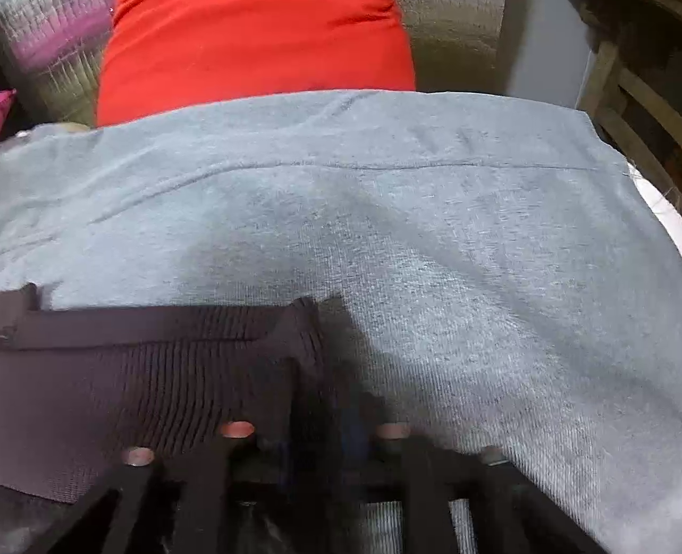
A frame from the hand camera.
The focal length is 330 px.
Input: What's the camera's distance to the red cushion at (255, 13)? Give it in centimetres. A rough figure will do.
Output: 25 cm
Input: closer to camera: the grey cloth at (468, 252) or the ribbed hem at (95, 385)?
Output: the ribbed hem
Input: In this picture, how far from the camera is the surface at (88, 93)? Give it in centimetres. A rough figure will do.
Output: 47 cm
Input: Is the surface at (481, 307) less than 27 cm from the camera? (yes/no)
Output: yes
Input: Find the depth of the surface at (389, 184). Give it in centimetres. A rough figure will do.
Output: 18 cm
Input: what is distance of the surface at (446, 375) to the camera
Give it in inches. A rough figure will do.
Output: 5 in
